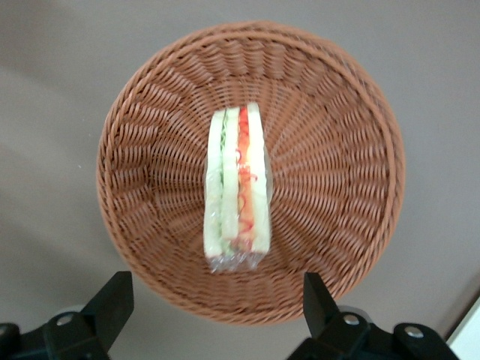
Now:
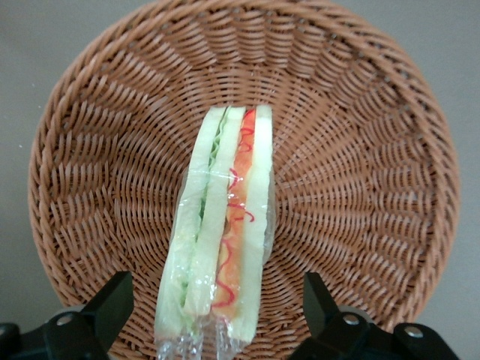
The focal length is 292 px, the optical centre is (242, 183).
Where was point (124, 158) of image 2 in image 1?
[157, 161]
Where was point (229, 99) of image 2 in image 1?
[226, 103]
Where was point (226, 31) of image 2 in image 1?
[216, 56]
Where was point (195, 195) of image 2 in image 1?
[215, 170]
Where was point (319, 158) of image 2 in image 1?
[300, 134]
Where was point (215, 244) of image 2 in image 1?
[234, 198]
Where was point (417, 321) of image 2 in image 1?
[403, 250]
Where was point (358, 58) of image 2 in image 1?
[311, 59]
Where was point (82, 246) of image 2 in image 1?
[138, 229]
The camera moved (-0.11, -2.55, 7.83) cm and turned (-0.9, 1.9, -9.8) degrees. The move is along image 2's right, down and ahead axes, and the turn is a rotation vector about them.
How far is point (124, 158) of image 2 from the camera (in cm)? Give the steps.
Match in image 1: (157, 161)
Lens distortion: small
Without the rotation = (157, 161) rotated by (0.9, -1.9, 9.8) degrees = (152, 141)
Disparity in x = 152 - 124 = 28 px
Pixels from centre = 152 - 242 = -90 px
Depth = (focal length * move right - pixels from centre * move ahead) / disparity = (292 * (-0.11) - (-90) * 7.83) / 28 = (-32.12 - (-704.7)) / 28 = 672.58 / 28 = 24.0 cm
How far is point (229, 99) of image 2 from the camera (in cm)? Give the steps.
Match in image 1: (226, 103)
Lens distortion: small
Without the rotation = (226, 103) rotated by (0.9, -1.9, 9.8) degrees = (231, 96)
Disparity in y = 96 - 99 = -3 px, too small to triangulate
Depth by eye ≈ 22.2 cm
